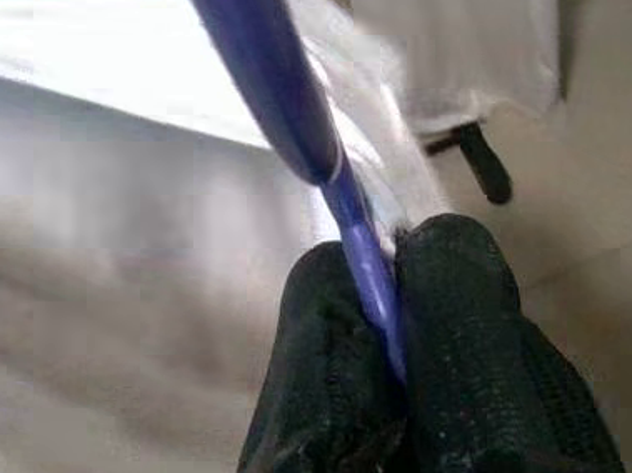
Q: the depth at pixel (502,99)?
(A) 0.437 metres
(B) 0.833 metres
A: B
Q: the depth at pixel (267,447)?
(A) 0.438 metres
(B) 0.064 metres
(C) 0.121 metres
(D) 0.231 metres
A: B
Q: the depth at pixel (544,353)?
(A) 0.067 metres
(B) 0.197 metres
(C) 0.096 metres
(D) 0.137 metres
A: A
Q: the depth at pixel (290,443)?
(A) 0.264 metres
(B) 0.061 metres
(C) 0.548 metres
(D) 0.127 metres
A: B
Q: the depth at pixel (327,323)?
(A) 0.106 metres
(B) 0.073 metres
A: B
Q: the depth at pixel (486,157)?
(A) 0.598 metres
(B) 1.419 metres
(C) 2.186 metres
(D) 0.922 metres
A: D
